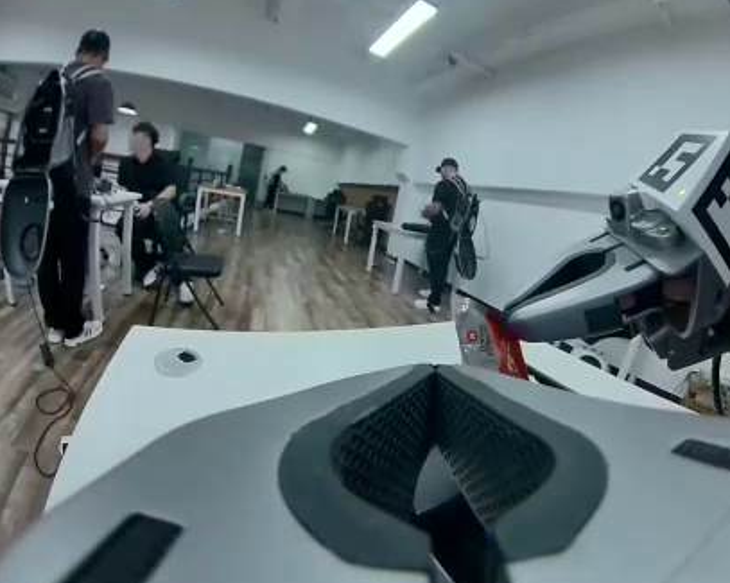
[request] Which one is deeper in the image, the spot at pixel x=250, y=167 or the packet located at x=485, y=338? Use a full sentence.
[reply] Between the packet located at x=485, y=338 and the spot at pixel x=250, y=167, the one lying at greater depth is the spot at pixel x=250, y=167.
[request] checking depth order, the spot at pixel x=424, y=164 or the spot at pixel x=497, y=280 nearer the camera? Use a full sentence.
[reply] Of the two, the spot at pixel x=424, y=164 and the spot at pixel x=497, y=280, the one nearest the camera is the spot at pixel x=497, y=280.
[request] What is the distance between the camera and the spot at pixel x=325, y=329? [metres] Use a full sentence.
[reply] The depth of the spot at pixel x=325, y=329 is 2.14m.
